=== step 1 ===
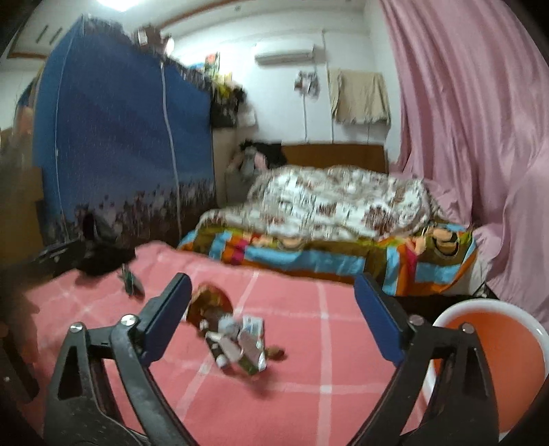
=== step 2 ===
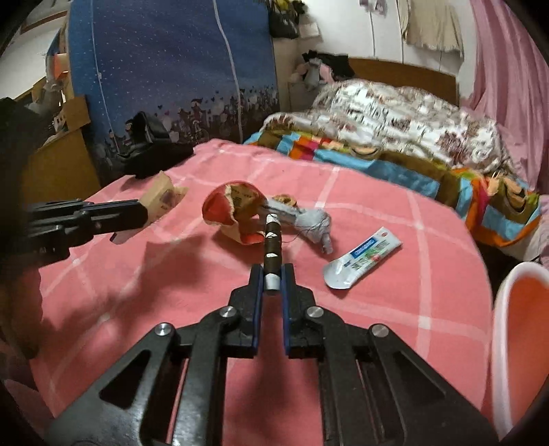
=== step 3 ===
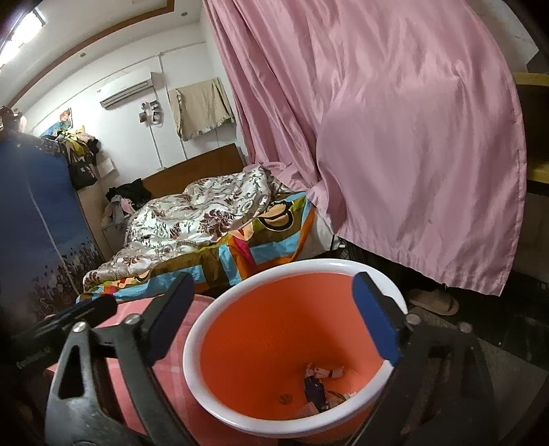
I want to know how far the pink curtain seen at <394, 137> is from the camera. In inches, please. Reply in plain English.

Estimated at 12.8 inches.

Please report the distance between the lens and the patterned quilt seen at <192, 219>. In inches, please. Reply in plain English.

It's 36.7 inches away.

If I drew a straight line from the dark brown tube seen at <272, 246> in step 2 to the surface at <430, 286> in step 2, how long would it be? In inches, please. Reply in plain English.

Roughly 4.8 inches.

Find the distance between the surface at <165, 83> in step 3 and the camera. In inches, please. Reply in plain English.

I'd say 87.4 inches.

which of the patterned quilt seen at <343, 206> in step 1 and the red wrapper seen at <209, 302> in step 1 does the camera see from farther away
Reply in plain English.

The patterned quilt is the more distant one.

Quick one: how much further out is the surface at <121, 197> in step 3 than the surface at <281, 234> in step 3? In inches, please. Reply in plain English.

Something like 50.4 inches.

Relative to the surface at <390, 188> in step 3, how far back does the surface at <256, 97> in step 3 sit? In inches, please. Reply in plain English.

41.8 inches.

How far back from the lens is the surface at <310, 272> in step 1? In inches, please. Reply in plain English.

About 24.9 inches from the camera.

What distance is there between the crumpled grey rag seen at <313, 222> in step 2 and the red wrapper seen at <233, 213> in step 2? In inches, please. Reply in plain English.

2.3 inches

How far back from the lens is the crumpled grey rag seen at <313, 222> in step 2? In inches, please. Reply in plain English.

I'd say 5.9 inches.

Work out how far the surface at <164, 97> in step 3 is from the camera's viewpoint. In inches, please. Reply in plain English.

Approximately 89.0 inches.

